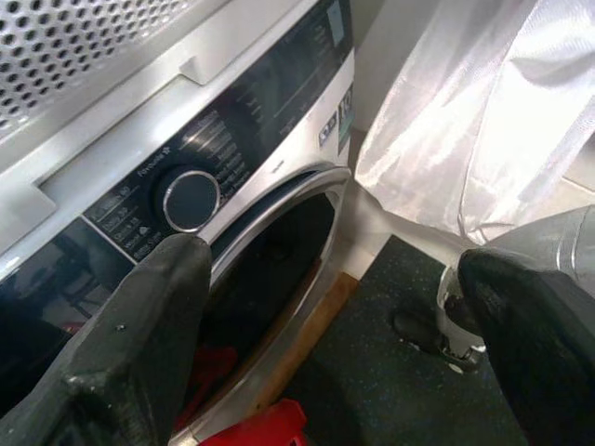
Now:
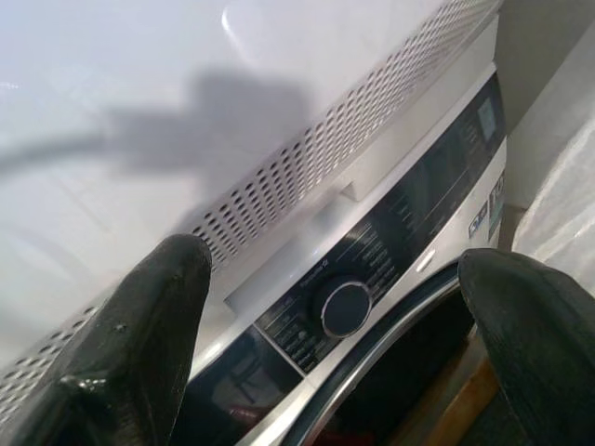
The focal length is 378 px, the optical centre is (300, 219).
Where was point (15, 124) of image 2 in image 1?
out of view
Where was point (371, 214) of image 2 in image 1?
[217, 102]
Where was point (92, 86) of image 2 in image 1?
out of view
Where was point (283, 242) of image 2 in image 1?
[110, 116]
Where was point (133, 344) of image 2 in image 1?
on the gripper
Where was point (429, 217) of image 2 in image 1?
[280, 116]
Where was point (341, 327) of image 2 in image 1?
[188, 219]
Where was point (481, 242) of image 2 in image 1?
[331, 154]
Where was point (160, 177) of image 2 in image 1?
out of view
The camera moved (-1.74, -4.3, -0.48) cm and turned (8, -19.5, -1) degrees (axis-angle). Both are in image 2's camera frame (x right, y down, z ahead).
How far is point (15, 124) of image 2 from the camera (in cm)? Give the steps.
In image 1: out of view, so can't triangulate
Depth ≈ 9.9 cm
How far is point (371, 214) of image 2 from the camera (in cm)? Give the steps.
In image 1: (217, 102)
Lens distortion: small
With the camera's turn undone = (217, 102) rotated by (-8, 19.5, 1) degrees = (349, 159)
Parallax in y = 159 - 214 = -55 px
Pixels from centre = 159 - 219 = -60 px
Depth = (focal length * move down - pixels from centre * move ahead) / parallax = (378 * (-4.3) - (-60) * (-0.48)) / (-55) = (-1625.4 - 28.8) / (-55) = -1654.2 / (-55) = 30.1 cm
